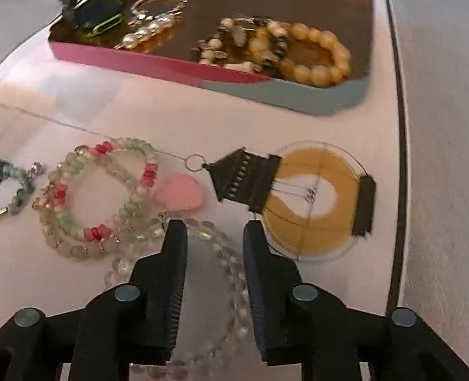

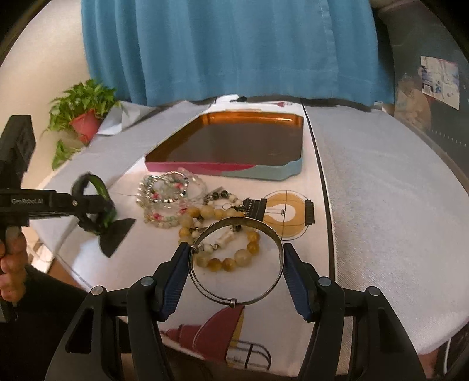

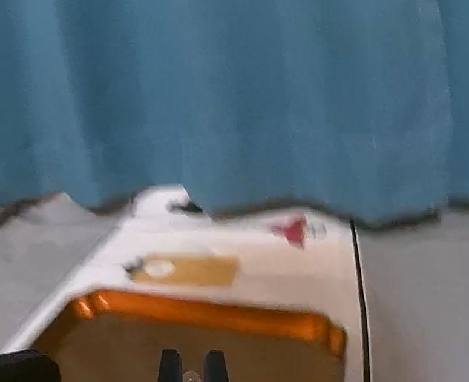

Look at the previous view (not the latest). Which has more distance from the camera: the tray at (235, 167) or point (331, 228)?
tray at (235, 167)

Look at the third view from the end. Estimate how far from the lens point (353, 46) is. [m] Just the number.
0.219

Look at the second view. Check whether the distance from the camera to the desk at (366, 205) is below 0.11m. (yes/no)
no

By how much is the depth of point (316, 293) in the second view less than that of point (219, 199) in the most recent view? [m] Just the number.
0.398

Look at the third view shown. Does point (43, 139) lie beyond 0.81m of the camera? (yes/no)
no

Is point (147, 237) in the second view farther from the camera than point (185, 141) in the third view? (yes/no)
no

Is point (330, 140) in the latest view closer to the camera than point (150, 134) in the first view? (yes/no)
no

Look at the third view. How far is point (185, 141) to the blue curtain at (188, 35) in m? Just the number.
0.139

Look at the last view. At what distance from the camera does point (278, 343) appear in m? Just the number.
0.273

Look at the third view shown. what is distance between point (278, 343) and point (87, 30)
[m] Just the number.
0.460

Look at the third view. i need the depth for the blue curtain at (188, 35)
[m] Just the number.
0.397

